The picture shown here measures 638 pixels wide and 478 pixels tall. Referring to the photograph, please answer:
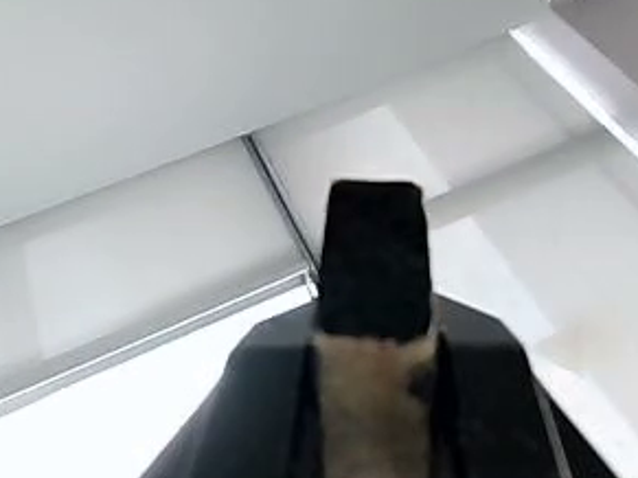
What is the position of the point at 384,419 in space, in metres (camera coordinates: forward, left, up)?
(0.074, -0.007, -0.020)

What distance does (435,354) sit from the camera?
0.230 ft

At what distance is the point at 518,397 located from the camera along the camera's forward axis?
0.219 feet

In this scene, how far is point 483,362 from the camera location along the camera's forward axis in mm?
71

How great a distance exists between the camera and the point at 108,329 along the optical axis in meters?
2.00

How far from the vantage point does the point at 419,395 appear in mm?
71

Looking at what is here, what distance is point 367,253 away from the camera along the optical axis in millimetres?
78

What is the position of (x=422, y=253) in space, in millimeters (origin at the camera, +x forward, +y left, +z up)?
(78, -12, -2)

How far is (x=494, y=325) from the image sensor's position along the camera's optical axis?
0.259ft

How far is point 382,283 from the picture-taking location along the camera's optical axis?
74 mm

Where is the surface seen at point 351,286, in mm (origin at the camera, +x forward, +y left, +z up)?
(74, -4, -5)

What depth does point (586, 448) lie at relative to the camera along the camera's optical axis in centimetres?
6.4
